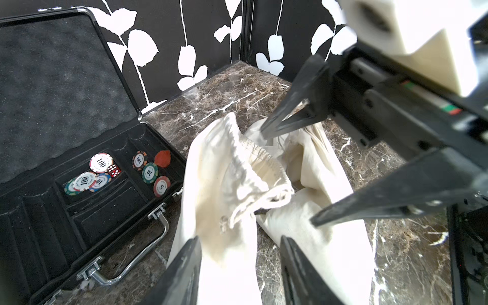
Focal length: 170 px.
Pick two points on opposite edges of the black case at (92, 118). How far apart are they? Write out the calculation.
Physical size ≈ 36.4 cm
Edge pixels: (92, 16), (92, 259)
Size in pixels = 259 - 16 = 243 px
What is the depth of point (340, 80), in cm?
14.9
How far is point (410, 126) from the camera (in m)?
0.10
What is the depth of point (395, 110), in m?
0.10
